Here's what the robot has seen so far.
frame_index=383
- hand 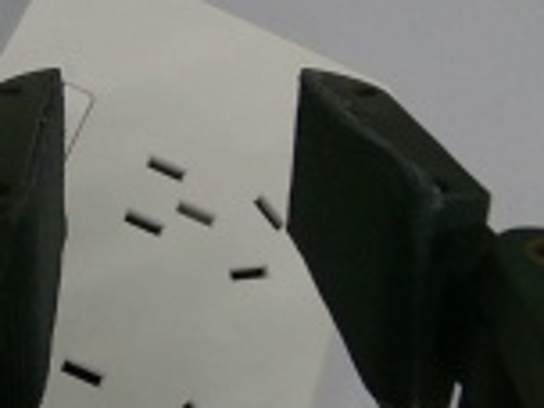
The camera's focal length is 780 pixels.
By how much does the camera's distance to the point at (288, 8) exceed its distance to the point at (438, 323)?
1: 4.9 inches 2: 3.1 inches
1
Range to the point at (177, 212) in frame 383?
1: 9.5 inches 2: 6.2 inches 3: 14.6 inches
2
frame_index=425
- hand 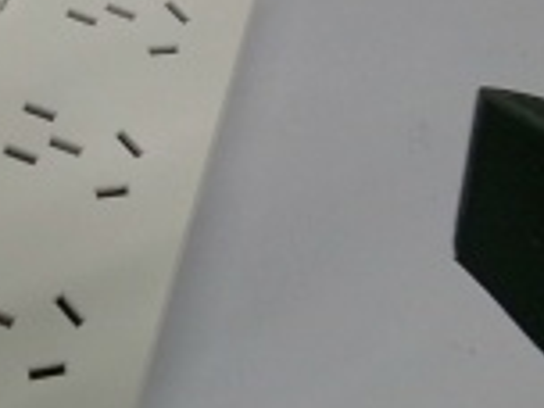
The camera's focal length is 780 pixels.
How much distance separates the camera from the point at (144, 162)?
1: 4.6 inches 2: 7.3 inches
2
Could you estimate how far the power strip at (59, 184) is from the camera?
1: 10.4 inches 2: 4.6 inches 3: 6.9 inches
3
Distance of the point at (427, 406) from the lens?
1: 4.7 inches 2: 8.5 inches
2
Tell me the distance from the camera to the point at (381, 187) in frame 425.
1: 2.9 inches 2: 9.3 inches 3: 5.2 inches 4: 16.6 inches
2
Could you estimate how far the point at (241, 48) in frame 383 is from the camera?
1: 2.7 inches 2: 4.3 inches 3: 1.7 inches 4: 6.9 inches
4
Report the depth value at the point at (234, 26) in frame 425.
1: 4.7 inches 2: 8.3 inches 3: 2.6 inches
2
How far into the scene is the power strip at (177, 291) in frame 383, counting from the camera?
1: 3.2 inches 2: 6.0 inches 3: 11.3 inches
2
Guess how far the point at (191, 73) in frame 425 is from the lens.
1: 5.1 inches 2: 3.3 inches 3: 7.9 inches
3
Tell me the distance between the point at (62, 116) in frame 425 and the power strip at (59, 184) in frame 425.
0.7 inches
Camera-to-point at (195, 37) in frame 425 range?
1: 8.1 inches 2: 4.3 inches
1
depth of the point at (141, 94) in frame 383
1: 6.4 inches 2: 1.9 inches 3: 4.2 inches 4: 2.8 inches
1
